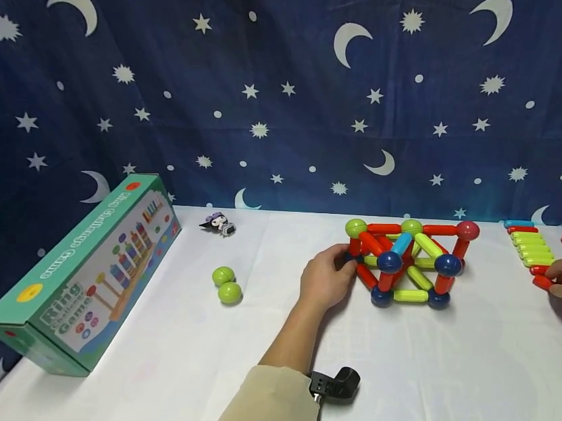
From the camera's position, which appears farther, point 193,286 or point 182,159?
point 182,159

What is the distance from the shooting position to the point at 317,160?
0.630 metres

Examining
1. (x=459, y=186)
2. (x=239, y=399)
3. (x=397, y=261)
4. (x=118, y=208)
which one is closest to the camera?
(x=239, y=399)

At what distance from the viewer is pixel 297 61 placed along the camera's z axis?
1.634ft

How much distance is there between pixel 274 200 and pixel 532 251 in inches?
20.18

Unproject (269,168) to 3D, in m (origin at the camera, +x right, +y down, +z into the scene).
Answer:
(-0.022, -0.095, 0.661)

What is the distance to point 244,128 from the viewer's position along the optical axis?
0.613m

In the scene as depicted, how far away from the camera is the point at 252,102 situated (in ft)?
1.908

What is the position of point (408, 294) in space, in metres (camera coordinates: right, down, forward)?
(0.192, 0.142, 0.458)

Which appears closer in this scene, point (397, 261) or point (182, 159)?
point (397, 261)

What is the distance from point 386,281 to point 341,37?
0.411 metres

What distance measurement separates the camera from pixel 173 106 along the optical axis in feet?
1.988

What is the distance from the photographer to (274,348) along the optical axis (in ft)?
1.277

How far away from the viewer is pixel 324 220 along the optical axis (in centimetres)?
66.1

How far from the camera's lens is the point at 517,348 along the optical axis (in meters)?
0.392

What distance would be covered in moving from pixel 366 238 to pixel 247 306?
0.726ft

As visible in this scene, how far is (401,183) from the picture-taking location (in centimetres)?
60.1

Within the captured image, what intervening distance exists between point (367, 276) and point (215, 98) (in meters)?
0.435

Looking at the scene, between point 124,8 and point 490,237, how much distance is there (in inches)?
30.07

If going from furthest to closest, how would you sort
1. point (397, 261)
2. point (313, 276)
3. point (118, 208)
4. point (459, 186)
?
point (459, 186), point (118, 208), point (313, 276), point (397, 261)

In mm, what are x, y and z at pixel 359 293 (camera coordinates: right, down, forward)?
(127, 150, 502)

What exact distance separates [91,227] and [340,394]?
1.346 ft

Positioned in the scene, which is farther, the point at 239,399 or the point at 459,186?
the point at 459,186
